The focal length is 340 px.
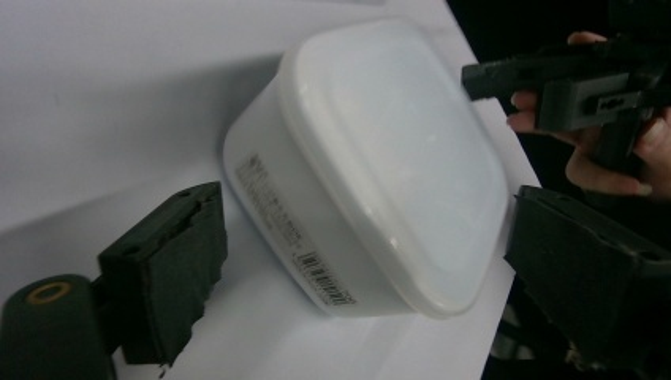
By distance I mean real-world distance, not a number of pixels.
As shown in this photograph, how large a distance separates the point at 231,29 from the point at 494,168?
15.6cm

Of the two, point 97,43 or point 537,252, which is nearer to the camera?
point 537,252

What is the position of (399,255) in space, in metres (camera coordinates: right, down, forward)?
(0.020, 0.020, 0.107)

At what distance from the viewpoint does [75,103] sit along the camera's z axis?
11.7 centimetres

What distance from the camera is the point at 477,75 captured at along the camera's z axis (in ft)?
0.737

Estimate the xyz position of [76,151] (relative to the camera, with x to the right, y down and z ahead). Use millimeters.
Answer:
(-86, -13, 113)

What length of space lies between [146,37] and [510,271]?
0.314 metres

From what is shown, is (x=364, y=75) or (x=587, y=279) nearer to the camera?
(x=587, y=279)

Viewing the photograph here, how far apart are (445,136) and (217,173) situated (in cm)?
10.1

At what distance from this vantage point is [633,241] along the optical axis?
0.212 feet

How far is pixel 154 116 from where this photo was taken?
135mm

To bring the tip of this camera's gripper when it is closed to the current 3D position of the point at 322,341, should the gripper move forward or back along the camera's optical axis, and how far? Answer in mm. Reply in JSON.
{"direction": "forward", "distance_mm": 37}

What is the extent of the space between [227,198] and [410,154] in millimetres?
77

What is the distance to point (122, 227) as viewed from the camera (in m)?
0.114

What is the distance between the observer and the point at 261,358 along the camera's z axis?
0.426ft

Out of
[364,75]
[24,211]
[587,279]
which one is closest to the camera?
[587,279]

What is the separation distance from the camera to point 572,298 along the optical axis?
0.071 m

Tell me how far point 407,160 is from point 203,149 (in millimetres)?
84

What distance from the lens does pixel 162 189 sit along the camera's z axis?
0.417 feet

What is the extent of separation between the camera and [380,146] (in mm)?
118

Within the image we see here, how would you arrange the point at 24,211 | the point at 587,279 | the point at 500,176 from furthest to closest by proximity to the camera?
the point at 500,176 → the point at 24,211 → the point at 587,279

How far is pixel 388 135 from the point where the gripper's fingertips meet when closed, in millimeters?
31

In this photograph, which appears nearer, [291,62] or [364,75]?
[291,62]

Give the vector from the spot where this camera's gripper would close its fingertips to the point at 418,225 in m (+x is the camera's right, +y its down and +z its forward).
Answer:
(0.019, 0.005, 0.004)

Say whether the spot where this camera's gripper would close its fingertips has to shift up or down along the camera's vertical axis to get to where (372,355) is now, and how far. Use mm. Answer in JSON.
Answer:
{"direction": "down", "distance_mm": 73}

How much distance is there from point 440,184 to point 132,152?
0.117m

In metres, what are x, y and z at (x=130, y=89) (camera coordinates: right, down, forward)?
(-0.079, -0.039, 0.132)
